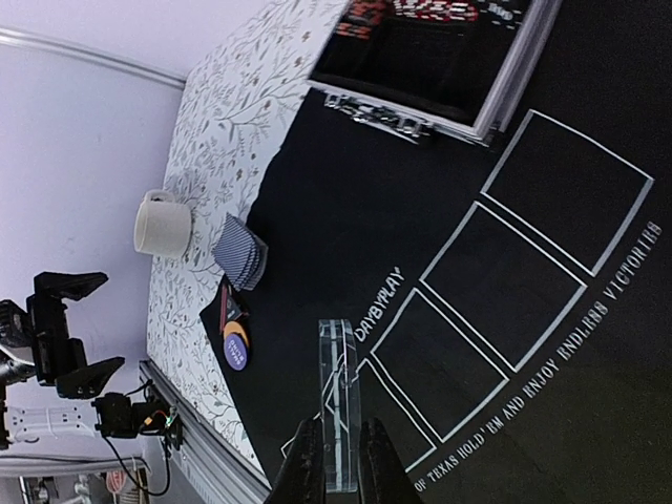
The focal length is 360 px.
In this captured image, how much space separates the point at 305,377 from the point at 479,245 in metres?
0.209

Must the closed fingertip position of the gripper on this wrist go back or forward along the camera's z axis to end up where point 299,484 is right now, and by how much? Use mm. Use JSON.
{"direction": "back", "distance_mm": 32}

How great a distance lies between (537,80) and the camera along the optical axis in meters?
0.204

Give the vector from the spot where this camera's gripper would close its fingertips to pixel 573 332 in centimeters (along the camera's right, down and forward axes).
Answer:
(13.8, -0.3, 8.3)

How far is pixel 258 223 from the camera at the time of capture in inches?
16.56

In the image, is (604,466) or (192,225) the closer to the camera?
(604,466)

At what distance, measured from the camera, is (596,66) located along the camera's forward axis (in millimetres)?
171

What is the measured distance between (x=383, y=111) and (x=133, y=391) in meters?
0.896

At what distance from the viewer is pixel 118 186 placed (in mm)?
742

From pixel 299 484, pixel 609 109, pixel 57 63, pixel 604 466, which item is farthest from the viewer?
pixel 57 63

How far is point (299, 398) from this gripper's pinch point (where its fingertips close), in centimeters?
26.1

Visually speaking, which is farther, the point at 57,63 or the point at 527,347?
the point at 57,63

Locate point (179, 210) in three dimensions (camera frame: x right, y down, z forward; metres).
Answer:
(-0.278, -0.068, 0.583)

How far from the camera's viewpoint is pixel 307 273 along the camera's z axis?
35.1cm

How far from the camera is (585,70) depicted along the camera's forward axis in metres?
0.178

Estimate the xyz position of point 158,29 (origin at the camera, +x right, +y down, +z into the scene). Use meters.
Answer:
(-0.372, -0.454, 0.580)

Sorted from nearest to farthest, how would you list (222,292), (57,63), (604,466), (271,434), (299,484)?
(299,484)
(604,466)
(271,434)
(222,292)
(57,63)

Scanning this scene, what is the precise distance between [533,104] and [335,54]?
7.72 inches

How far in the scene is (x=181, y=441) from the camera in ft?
1.850

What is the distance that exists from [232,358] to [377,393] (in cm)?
22.1

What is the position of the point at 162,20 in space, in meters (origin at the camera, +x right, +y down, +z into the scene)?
(-0.349, -0.455, 0.551)

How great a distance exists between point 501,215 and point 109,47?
0.885m

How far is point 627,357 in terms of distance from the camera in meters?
0.150

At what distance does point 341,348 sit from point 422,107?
182 millimetres

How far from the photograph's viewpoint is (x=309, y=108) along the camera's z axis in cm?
37.4

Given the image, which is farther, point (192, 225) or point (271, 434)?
point (192, 225)

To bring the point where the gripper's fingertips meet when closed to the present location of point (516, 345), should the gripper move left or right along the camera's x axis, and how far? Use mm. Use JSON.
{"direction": "right", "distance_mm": 111}
